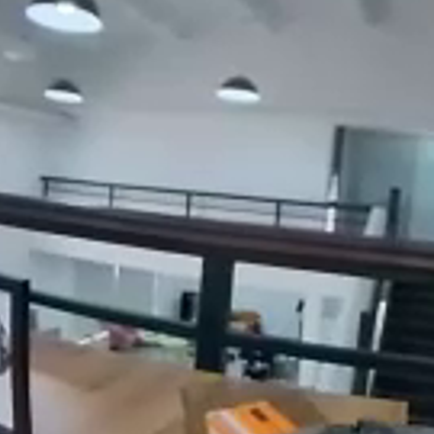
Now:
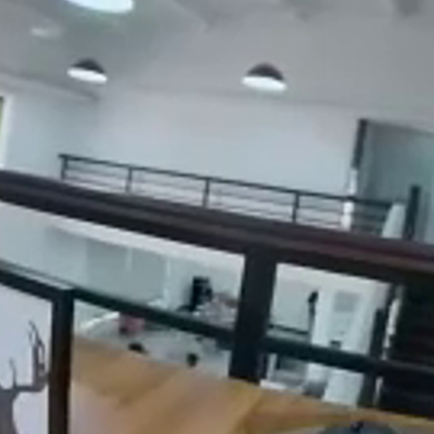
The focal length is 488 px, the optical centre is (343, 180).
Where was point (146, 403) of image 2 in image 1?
[112, 389]
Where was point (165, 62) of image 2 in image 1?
[139, 79]
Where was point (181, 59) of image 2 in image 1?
[156, 76]
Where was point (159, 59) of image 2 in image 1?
[132, 77]
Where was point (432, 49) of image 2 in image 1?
[402, 54]
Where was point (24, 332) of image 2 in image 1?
out of view
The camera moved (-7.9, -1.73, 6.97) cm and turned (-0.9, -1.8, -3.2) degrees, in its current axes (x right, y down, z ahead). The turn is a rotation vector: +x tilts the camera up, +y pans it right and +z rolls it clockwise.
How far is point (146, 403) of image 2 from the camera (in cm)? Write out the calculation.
Match in image 1: (112, 389)
Lens distortion: too large to triangulate
Depth by eye: about 60.3 cm
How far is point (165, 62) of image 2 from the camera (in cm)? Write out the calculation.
Match in image 1: (139, 79)
Lens distortion: too large to triangulate
Depth by eye: about 657.5 cm
